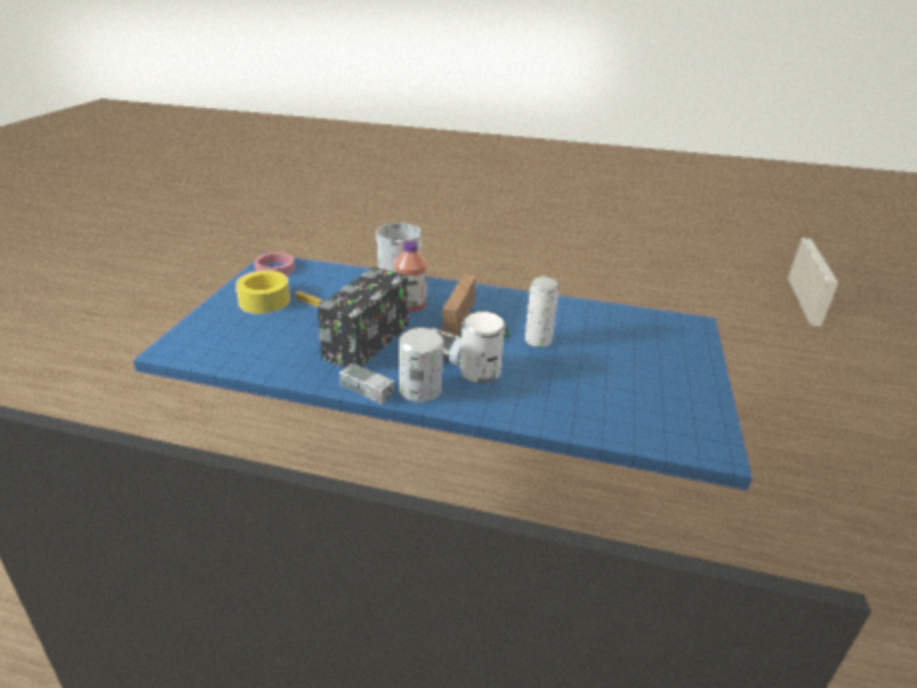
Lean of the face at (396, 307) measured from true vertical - 0 deg
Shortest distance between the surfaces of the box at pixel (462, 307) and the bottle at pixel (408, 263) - 7.1 cm
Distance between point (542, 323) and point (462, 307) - 16.7 cm
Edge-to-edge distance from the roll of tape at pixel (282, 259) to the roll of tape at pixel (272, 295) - 5.9 cm
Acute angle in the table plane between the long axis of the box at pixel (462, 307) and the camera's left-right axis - 75 deg
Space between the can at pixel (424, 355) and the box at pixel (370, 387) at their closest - 1.1 cm
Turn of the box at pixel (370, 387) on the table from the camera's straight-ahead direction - 60 deg
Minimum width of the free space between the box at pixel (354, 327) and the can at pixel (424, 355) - 9.2 cm
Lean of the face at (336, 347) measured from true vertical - 0 deg
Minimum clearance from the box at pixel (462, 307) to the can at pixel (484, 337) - 8.2 cm
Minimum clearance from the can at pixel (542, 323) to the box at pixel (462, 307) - 13.3 cm
